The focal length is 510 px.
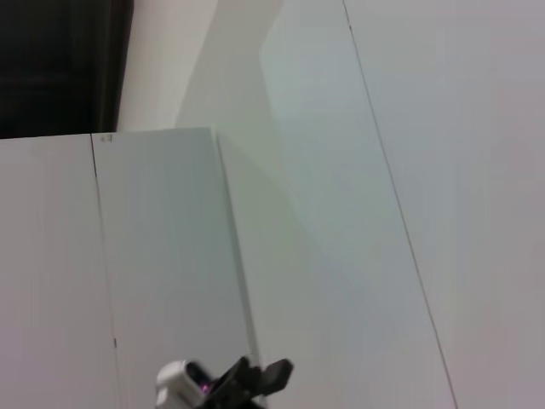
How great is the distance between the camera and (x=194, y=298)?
140.1cm

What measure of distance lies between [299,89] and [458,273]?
19.59 inches

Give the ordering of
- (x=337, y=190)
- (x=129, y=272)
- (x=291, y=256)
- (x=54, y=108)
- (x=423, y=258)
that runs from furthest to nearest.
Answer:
(x=54, y=108) > (x=129, y=272) > (x=291, y=256) > (x=337, y=190) > (x=423, y=258)

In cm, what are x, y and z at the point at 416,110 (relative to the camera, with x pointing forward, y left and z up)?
(68.7, -18.4, 12.7)

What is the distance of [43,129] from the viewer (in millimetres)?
4248

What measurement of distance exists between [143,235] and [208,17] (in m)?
0.644

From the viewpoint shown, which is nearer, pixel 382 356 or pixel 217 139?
pixel 382 356

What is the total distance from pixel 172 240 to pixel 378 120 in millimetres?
833

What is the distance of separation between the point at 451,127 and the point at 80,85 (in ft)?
13.630

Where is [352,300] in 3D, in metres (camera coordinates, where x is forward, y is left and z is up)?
(0.878, -0.125, -0.160)

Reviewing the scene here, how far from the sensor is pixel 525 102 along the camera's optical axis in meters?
0.535

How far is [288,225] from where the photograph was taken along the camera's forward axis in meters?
1.092

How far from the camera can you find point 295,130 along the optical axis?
1.020m

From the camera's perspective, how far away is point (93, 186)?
1.450 metres

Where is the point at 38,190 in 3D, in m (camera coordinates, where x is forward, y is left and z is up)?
(1.419, 0.653, 0.043)

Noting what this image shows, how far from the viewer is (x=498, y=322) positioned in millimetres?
596

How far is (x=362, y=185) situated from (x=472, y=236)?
9.22 inches

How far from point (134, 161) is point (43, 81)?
10.472 ft

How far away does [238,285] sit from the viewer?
142.6cm

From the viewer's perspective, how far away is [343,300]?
0.905m

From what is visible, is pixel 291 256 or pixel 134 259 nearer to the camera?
pixel 291 256

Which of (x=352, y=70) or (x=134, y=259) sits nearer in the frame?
(x=352, y=70)

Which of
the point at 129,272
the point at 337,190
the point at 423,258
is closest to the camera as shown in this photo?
the point at 423,258
